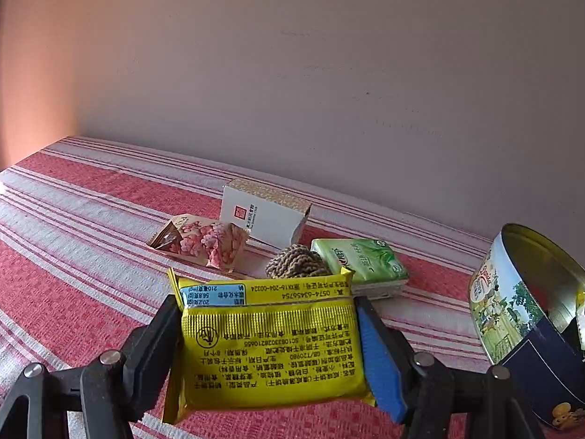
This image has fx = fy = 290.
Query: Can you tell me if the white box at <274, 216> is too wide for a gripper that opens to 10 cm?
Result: No
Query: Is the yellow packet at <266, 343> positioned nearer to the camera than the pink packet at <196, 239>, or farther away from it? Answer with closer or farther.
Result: Closer
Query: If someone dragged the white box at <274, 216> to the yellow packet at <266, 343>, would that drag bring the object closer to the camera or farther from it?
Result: Closer
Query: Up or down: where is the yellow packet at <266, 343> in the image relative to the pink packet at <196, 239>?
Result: Down
